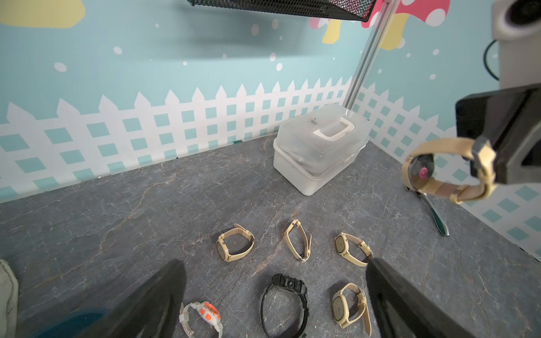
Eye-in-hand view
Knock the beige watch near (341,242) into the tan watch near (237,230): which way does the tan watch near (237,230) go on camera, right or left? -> left
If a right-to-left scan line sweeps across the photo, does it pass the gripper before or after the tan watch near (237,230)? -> before
